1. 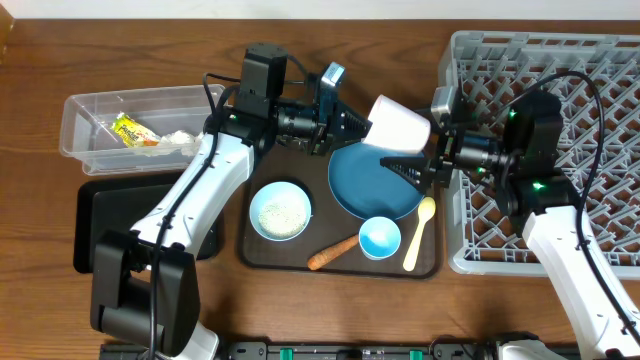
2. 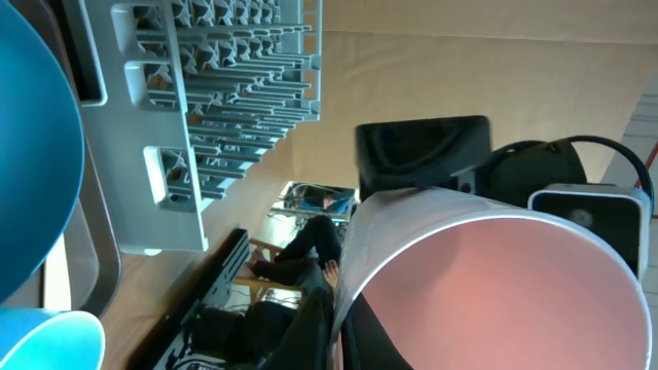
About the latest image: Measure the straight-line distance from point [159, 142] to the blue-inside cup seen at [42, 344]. About 16.1 centimetres.
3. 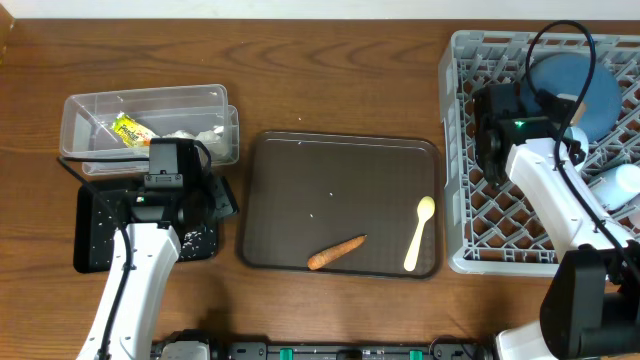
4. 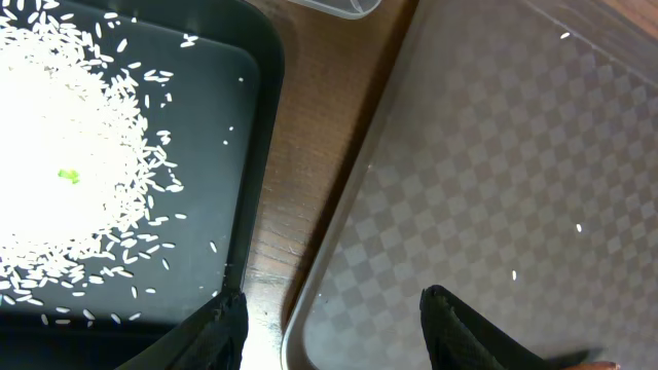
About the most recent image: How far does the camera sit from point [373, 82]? About 19.7 centimetres.
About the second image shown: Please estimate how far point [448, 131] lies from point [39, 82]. About 25.1 centimetres.
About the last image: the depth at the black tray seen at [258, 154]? About 18.7 centimetres.
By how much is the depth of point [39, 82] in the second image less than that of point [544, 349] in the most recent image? 3.9 centimetres.
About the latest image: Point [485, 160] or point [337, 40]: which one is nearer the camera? Point [337, 40].
